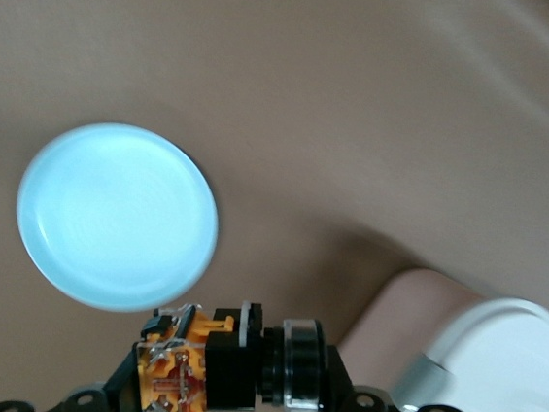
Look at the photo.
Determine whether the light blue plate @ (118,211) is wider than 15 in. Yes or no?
No.
